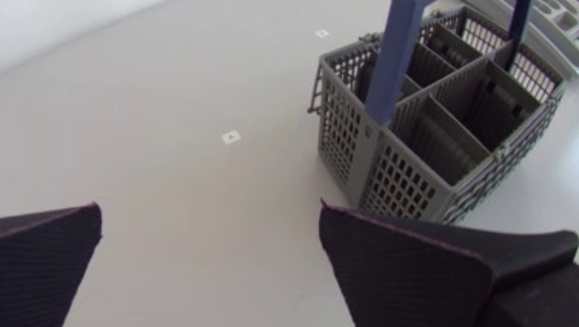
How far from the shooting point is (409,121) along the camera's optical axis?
265 mm

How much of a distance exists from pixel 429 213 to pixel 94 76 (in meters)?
0.476

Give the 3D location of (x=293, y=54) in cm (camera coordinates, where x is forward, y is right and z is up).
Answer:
(46.7, 0.9, 14.8)

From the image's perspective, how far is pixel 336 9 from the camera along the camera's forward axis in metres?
0.545

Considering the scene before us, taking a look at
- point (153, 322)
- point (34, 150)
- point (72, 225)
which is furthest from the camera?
point (34, 150)

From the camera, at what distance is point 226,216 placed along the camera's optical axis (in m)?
0.319

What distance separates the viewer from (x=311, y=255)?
297 millimetres

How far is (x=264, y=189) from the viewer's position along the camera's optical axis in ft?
1.111

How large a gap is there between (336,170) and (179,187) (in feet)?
0.510

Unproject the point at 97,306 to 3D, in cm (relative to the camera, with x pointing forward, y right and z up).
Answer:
(25.7, -16.0, -13.2)

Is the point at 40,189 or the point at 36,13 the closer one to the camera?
the point at 40,189

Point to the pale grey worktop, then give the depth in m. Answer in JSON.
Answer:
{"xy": [115, 72], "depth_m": 0.452}

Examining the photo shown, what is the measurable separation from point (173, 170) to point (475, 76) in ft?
1.032

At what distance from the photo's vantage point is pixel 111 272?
27.8cm

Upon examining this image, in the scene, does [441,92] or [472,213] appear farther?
[472,213]

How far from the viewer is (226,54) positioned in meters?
0.469

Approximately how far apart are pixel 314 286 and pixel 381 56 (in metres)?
0.186

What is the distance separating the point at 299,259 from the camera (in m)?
0.294
